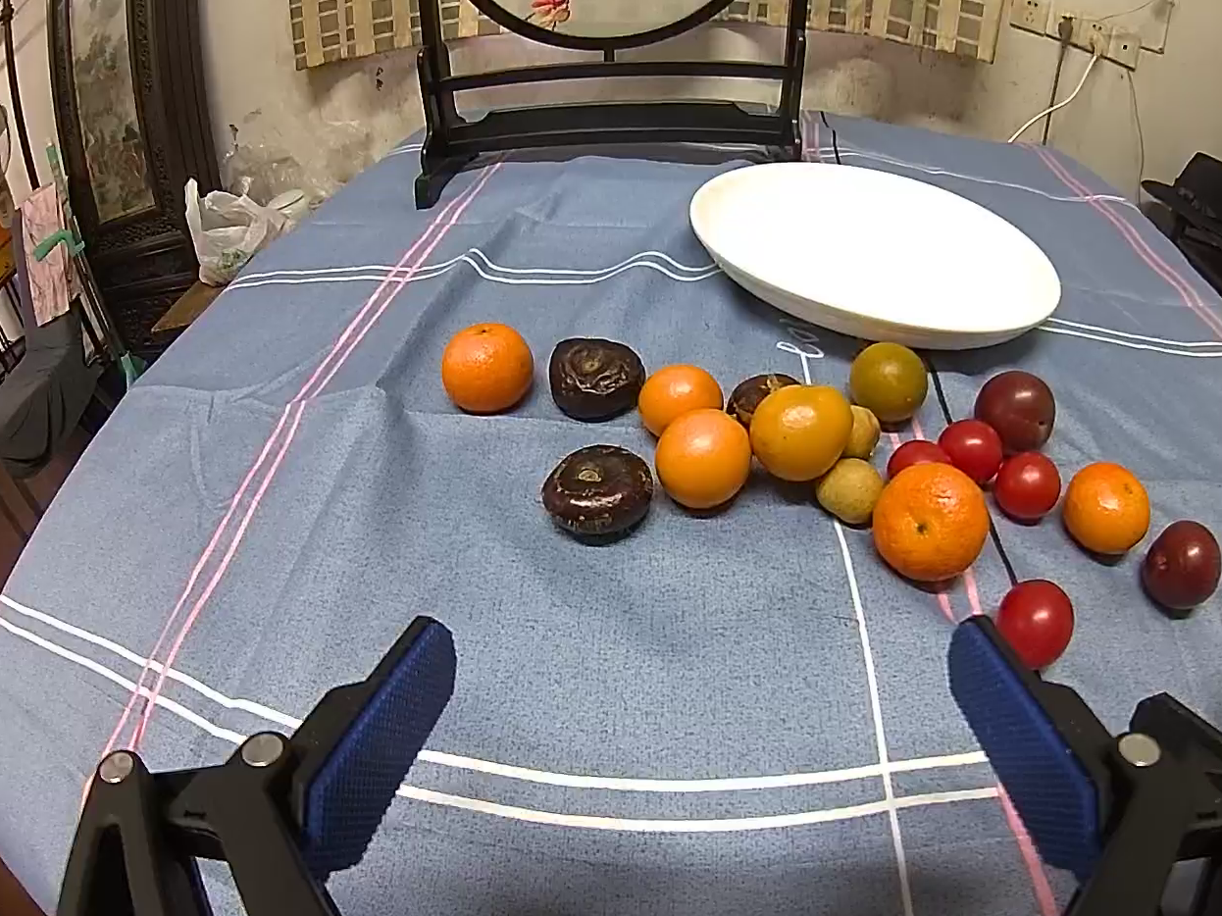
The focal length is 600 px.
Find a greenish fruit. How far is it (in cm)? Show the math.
Location: (889, 381)
Edges: (858, 355), (919, 407)
Size in pixels = √((919 − 858)² + (407 − 355)²) = 80 px
Physical size ≈ 3.8 cm
Distance = focal length × physical size / size in pixels = 600 × 3.8 / 80 = 28.5 cm
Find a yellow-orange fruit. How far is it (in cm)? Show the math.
Location: (800, 431)
Edges: (749, 433), (851, 433)
Size in pixels = 851 − 749 = 102 px
Physical size ≈ 4.0 cm
Distance = focal length × physical size / size in pixels = 600 × 4.0 / 102 = 23.5 cm
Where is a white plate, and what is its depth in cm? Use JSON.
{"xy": [874, 257], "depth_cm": 39.7}
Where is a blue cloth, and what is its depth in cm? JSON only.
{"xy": [269, 497], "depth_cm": 23.5}
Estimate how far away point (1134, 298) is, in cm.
40.5
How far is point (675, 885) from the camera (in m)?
0.142
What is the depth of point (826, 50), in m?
0.995
